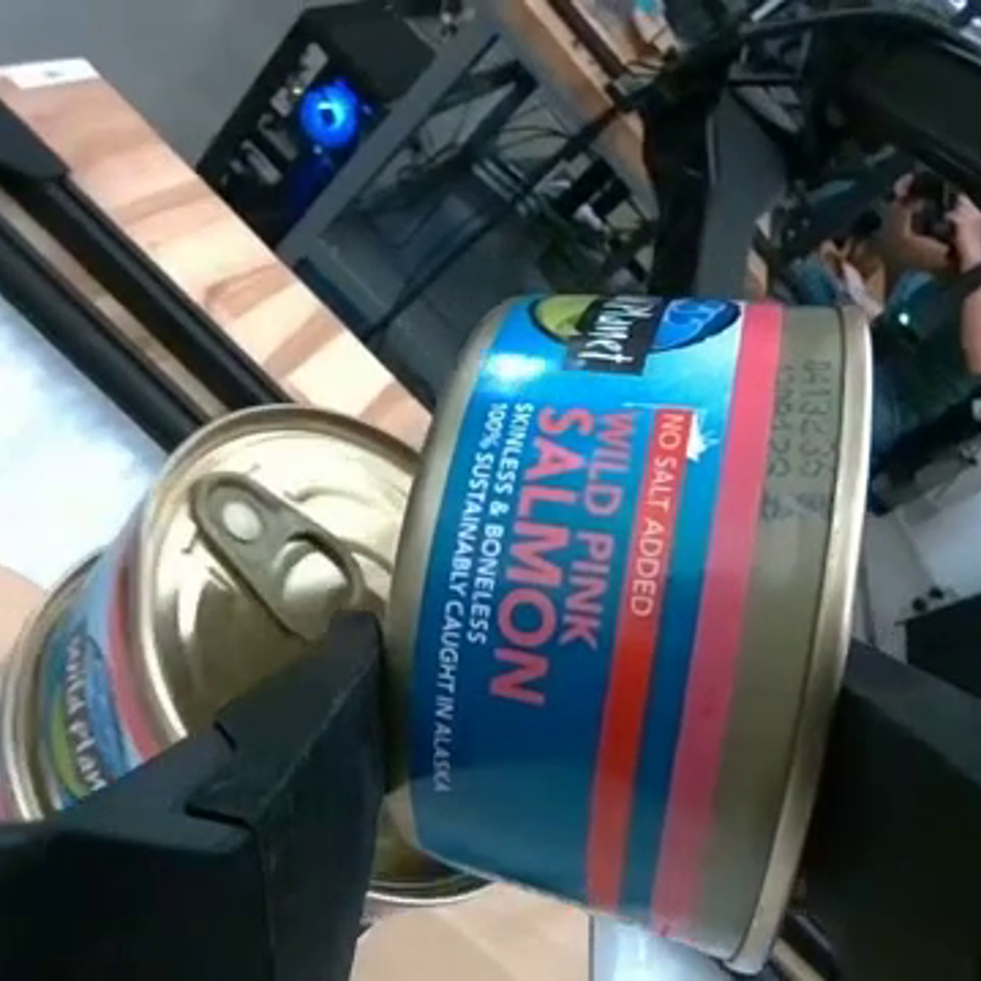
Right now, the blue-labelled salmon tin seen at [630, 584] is 0.028 m from the gripper tips.
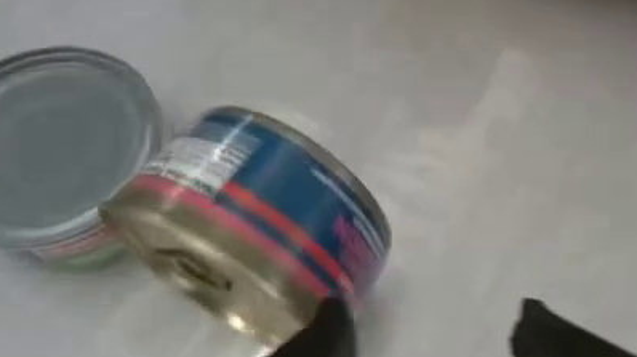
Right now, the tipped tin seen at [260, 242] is 0.049 m from the gripper tips.
